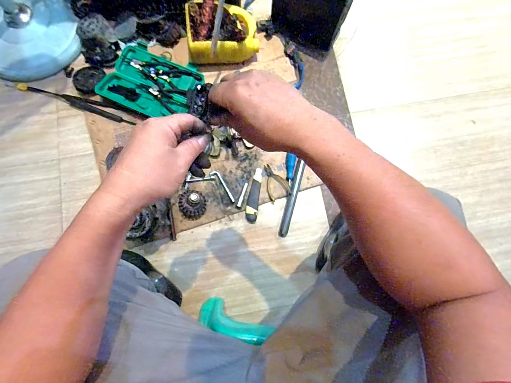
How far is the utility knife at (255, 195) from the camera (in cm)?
80.4
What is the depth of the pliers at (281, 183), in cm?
81.8
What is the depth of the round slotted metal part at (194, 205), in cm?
78.3
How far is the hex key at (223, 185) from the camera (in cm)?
82.3
